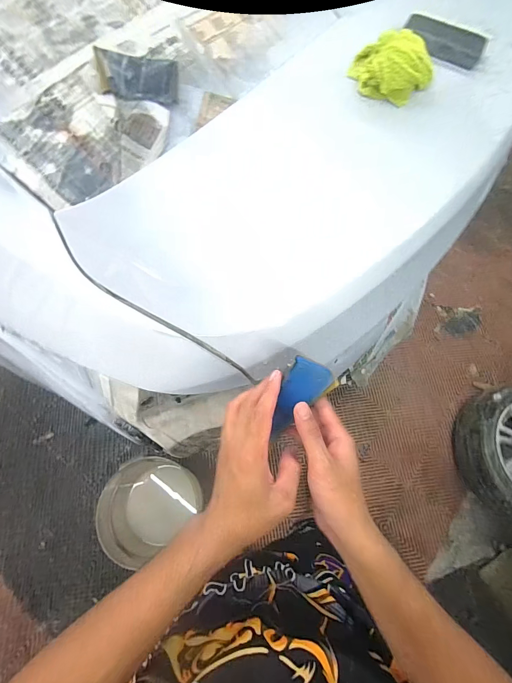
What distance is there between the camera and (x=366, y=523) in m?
0.298

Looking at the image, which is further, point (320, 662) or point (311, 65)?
point (311, 65)

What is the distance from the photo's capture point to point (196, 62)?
1.572 feet

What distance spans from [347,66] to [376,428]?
4.055 ft

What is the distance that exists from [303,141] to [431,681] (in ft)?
2.185

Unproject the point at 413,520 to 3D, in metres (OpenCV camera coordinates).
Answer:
(0.602, 0.685, 1.211)

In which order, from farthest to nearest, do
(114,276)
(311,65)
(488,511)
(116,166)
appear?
(488,511), (311,65), (116,166), (114,276)

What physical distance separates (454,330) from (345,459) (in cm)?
147.9

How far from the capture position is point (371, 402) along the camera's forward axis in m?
1.399

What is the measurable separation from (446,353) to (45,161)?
1603 millimetres

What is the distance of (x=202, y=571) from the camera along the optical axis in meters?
0.282

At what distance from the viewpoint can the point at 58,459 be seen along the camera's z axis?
129.1 centimetres

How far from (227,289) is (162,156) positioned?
0.755ft

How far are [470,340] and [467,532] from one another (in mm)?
811

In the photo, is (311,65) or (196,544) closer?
(196,544)

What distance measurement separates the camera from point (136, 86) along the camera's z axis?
17.31 inches

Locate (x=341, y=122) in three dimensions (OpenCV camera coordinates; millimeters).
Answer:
(138, -356, 514)

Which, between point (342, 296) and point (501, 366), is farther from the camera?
point (501, 366)

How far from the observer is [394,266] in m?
0.445

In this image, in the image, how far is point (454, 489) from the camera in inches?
48.38

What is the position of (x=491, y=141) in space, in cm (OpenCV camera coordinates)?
(36.2, -30.8, 48.8)

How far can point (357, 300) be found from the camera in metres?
0.436

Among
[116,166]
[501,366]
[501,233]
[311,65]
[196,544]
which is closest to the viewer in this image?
[196,544]
